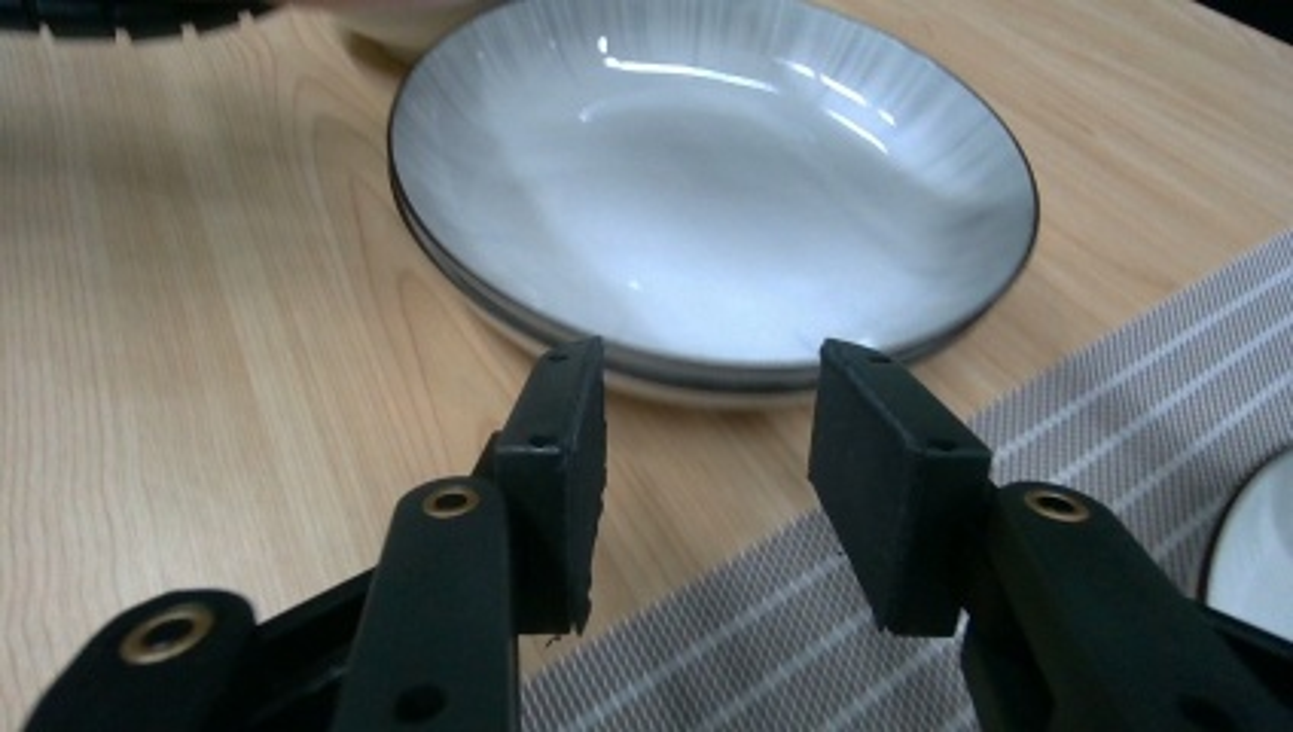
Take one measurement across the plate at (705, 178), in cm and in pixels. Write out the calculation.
True size ≈ 16.6 cm
Edge pixels: (397, 199), (1035, 199)
Size in pixels = 1035 - 397 = 638 px
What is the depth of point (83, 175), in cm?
20.9
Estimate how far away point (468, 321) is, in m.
0.186
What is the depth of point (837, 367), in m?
0.095
